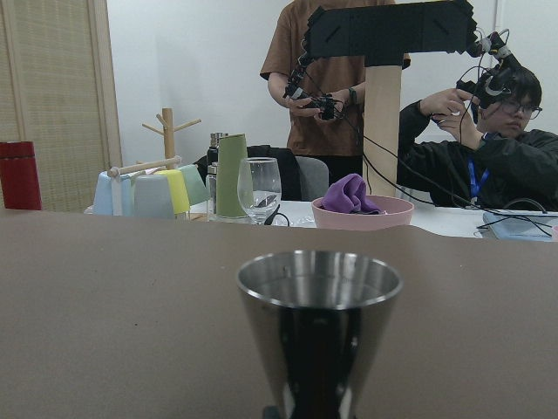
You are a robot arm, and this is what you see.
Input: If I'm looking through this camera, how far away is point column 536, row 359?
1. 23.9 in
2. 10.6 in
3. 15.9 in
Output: 2
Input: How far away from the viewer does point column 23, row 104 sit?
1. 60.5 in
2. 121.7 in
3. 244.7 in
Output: 1
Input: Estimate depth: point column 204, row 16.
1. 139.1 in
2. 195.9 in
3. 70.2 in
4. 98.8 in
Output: 4
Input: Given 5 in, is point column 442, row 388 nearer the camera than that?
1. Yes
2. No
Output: 2
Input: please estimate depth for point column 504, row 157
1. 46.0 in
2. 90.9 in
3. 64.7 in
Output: 1
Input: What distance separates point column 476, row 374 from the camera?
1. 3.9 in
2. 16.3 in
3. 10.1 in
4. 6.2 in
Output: 3
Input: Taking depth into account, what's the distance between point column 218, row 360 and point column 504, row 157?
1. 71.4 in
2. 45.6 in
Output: 2
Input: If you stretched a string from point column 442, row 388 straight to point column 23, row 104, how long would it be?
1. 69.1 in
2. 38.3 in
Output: 1
